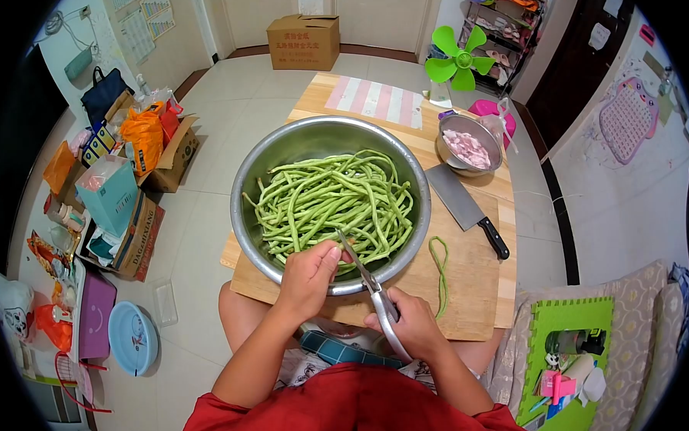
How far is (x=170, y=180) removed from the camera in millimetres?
1065

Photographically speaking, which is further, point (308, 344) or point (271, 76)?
point (271, 76)

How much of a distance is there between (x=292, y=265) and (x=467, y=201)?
1.508 feet

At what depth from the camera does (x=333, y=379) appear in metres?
0.339

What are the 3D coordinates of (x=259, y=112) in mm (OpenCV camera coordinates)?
(-579, -699, 1423)

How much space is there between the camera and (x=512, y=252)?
50.2cm

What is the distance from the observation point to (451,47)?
0.525m

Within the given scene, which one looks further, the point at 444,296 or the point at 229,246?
the point at 229,246

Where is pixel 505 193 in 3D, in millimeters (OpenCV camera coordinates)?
(476, -69, 578)

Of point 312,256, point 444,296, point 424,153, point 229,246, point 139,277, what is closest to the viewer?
point 312,256

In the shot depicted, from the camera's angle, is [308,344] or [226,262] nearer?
[226,262]

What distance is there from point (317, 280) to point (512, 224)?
1.860ft

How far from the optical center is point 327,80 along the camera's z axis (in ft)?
2.360

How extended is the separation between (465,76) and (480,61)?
8.0 cm

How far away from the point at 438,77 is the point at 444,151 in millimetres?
264

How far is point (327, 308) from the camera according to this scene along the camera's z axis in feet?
1.352

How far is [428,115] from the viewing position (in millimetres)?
688

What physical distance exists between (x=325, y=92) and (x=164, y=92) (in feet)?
3.199

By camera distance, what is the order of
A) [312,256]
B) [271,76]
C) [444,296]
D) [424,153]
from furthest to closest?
1. [271,76]
2. [424,153]
3. [444,296]
4. [312,256]

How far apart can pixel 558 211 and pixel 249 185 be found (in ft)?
6.055

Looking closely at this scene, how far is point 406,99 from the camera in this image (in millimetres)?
711

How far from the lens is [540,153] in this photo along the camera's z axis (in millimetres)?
1492

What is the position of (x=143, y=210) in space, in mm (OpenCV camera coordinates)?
(-1000, -32, 858)
